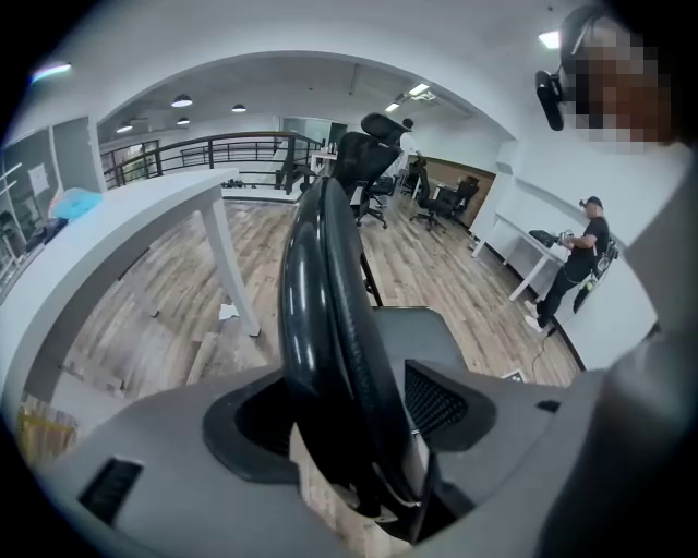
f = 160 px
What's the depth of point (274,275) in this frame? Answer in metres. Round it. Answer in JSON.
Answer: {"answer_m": 1.2}
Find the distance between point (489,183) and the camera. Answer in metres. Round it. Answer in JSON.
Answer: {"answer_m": 2.7}
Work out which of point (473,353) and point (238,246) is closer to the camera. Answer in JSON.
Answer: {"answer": "point (473,353)"}
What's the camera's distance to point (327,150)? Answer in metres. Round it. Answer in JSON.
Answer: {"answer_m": 2.6}
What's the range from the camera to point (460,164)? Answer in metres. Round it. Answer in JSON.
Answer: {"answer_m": 3.4}
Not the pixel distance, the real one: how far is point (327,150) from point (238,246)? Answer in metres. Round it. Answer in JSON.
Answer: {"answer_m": 2.6}
